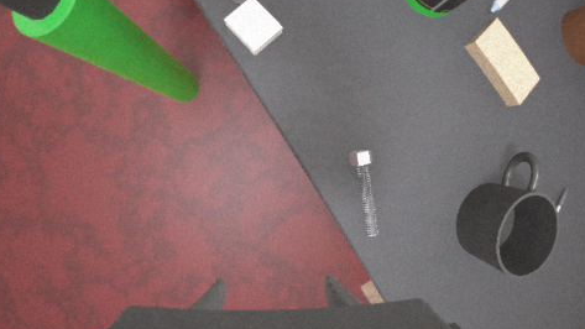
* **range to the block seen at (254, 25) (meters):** 0.312
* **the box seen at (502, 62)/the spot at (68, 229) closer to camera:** box seen at (502, 62)
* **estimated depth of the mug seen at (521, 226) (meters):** 0.345
